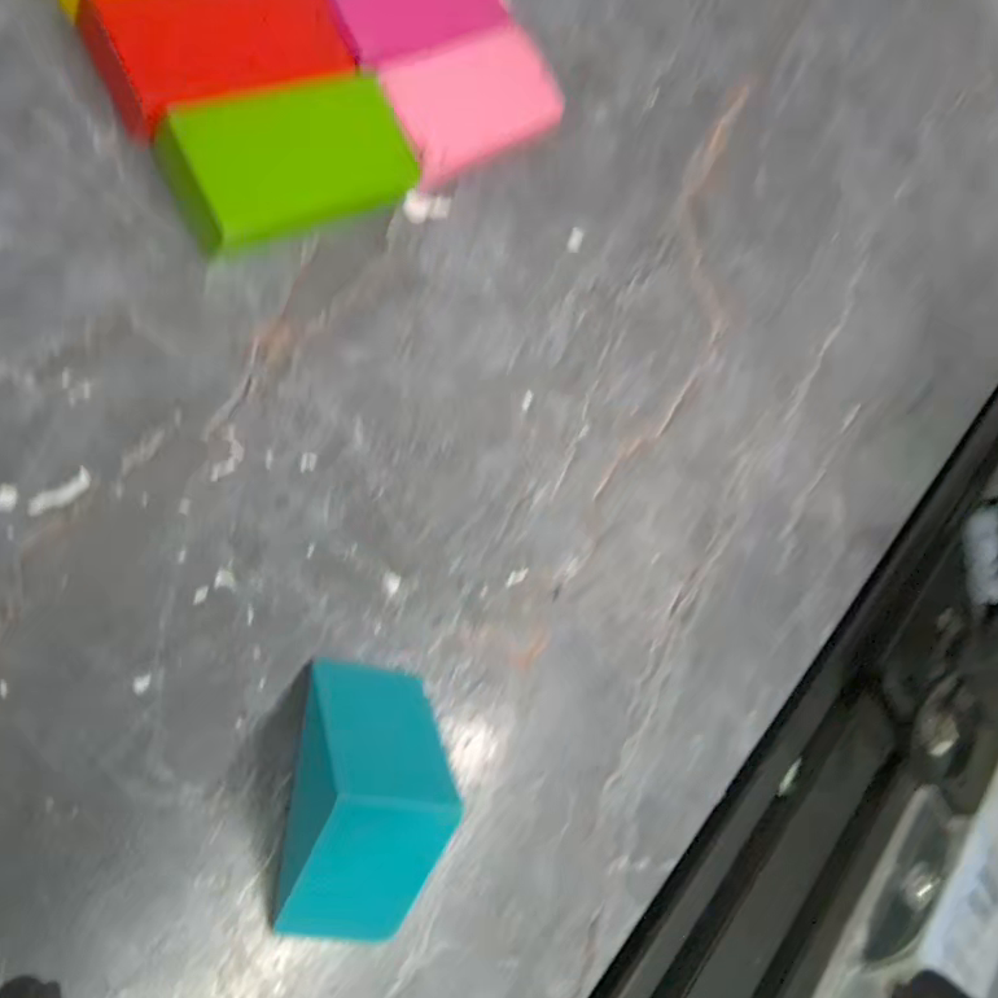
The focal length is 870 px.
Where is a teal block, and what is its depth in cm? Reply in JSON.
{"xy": [377, 800], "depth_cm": 17.8}
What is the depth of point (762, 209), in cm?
33.4
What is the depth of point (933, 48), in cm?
43.4
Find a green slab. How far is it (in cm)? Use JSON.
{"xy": [274, 163], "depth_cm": 21.0}
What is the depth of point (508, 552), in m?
0.242
